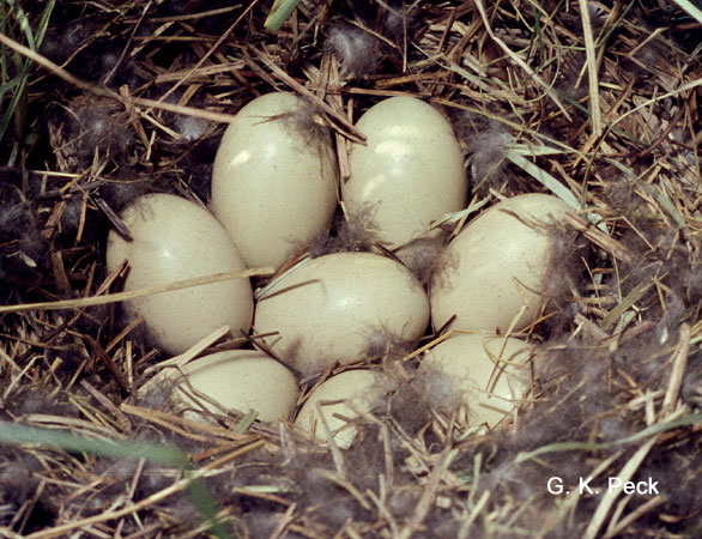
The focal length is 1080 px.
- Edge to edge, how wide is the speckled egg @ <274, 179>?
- 1.5 inches
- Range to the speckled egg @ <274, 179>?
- 13.1 inches
